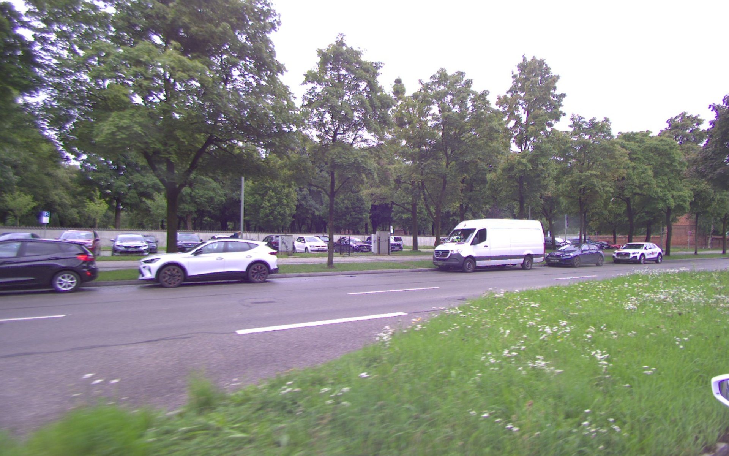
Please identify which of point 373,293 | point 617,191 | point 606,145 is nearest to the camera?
point 373,293

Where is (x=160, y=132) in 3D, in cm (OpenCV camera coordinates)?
(-674, -310, 1220)

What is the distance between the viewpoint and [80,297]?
8988 millimetres

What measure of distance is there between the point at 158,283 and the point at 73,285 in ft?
7.52

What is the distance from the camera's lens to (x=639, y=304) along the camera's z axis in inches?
251

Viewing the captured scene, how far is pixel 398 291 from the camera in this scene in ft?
33.1

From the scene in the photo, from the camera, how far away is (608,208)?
4346 centimetres

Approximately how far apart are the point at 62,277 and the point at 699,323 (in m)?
13.9

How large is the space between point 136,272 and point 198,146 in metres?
5.95

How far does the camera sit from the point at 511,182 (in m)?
25.5

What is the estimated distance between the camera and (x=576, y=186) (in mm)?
28643

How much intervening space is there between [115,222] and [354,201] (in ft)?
98.4

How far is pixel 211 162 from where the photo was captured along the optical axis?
602 inches

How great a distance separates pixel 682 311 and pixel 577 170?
26.2 meters

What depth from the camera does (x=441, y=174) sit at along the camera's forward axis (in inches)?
800

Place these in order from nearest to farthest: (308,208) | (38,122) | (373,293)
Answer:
1. (373,293)
2. (38,122)
3. (308,208)

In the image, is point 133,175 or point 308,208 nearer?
point 133,175

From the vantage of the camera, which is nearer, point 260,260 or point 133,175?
point 260,260

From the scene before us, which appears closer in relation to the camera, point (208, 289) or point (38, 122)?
point (208, 289)

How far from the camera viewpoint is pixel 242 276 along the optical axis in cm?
1421

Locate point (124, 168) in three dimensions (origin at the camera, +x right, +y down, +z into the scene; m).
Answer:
(-29.22, -7.14, 44.94)

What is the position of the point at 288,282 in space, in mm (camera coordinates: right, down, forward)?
(-2632, 1654, 12502)

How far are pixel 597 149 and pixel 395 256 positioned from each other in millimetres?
16771
